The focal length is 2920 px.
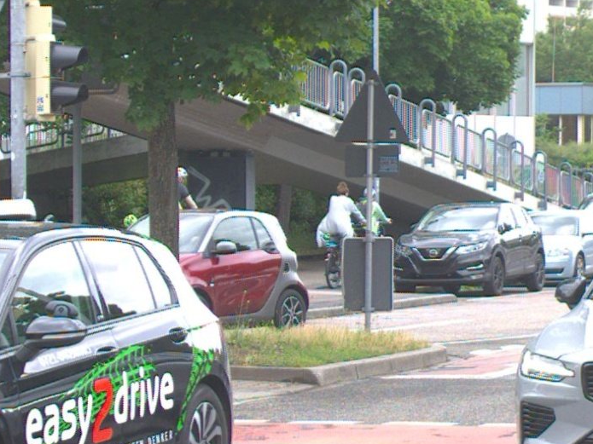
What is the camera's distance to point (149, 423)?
44.1 feet

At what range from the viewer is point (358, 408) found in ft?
72.4

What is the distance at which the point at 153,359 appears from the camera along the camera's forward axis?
1368 centimetres

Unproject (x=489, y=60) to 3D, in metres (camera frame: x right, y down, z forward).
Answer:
(4.46, -3.71, 67.67)

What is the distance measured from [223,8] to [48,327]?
43.0 ft

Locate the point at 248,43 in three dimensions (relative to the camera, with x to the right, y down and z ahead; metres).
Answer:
(-0.41, -1.53, 25.10)

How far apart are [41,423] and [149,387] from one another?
3.69 ft

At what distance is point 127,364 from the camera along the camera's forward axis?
518 inches

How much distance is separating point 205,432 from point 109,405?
1196 millimetres

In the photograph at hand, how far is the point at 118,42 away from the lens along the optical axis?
25.3 m

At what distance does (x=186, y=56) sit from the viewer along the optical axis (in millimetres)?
25458

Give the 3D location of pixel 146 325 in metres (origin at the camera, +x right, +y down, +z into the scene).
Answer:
(-0.71, 0.49, 13.89)

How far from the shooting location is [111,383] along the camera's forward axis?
12897mm

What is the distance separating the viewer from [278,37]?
82.6 ft

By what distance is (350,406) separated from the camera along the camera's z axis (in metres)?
22.5
